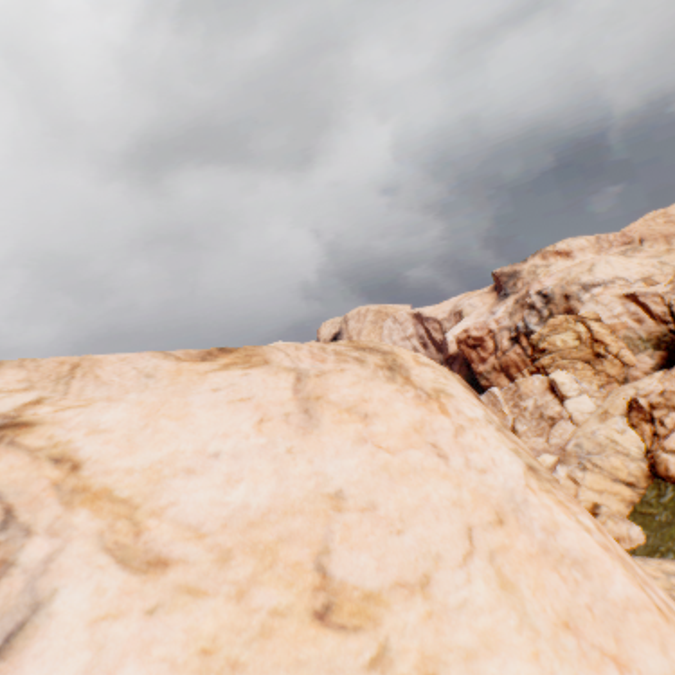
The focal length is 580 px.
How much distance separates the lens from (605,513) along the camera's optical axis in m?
37.1

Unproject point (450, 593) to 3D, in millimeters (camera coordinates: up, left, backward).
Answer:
(-2009, -868, -5076)

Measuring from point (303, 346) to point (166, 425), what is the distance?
2835 millimetres

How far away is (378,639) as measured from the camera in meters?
4.63

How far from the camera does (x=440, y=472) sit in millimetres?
6413

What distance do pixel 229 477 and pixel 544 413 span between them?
1767 inches

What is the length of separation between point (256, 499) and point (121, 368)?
2399 millimetres

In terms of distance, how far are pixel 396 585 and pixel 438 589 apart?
35cm

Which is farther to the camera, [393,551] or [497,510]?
[497,510]

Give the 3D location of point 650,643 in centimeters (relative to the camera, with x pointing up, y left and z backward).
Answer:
(-239, -245, -527)

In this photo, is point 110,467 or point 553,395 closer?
point 110,467

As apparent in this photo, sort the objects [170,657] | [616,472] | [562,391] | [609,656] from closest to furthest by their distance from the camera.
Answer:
[170,657]
[609,656]
[616,472]
[562,391]

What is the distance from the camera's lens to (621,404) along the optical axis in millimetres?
43256

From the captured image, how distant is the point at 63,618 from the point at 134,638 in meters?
0.51

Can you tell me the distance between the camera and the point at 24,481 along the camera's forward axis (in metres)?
4.77

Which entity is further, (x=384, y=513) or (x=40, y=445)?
(x=384, y=513)

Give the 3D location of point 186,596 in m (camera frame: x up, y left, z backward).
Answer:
(-1.88, 1.15, -4.46)

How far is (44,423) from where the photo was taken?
529 cm

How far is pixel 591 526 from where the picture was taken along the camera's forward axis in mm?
6536

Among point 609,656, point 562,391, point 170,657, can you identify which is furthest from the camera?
point 562,391

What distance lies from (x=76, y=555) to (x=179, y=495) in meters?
0.91

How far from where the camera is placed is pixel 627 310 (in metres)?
49.2

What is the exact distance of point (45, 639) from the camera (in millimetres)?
3999
